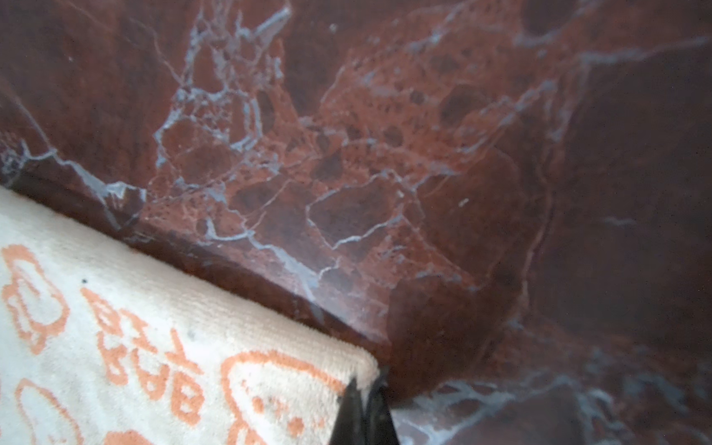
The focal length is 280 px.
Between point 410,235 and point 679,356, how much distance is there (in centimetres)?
7.2

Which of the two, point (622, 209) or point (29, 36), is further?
point (29, 36)

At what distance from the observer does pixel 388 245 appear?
0.083m

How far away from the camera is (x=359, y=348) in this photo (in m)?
0.092

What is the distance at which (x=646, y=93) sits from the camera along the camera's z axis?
0.200 ft

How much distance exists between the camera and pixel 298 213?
0.293ft

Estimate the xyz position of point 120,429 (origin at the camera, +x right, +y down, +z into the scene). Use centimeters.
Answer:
(-11.1, 9.1, 13.0)

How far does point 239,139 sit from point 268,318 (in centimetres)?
5.7

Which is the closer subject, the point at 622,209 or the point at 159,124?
the point at 622,209

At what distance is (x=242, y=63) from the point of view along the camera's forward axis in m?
0.085

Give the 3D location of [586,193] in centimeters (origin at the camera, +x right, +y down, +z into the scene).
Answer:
(5.5, -0.6, 6.7)

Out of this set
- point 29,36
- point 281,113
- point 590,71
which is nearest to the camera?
point 590,71

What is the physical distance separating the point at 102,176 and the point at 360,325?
11.0cm

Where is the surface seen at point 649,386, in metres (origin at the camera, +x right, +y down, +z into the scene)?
(0.077, 0.040, 0.071)

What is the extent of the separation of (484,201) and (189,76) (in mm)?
95

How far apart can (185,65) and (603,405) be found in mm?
153

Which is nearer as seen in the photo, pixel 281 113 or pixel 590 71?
pixel 590 71

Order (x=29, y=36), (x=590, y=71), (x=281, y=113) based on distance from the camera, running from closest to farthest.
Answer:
(x=590, y=71)
(x=281, y=113)
(x=29, y=36)

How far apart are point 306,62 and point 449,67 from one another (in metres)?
0.038

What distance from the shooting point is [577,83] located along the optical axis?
6.4 cm

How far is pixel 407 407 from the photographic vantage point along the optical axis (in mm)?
92

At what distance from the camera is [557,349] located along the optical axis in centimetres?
7.6

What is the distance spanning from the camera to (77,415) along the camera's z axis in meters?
0.138
